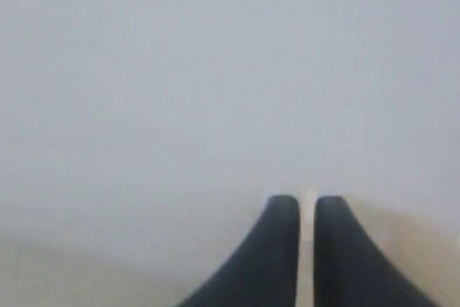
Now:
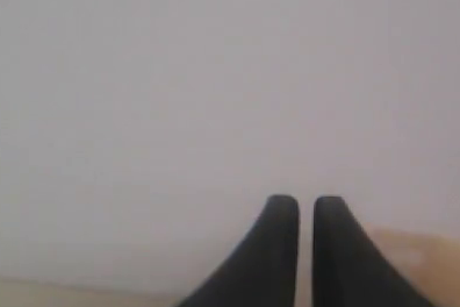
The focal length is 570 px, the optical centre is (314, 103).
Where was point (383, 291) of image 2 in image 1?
on the gripper
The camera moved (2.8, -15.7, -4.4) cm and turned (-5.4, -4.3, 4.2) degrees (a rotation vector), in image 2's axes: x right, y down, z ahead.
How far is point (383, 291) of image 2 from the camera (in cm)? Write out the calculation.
Match in image 1: it moves with the camera, so can't triangulate
Estimated depth ≈ 7.9 cm
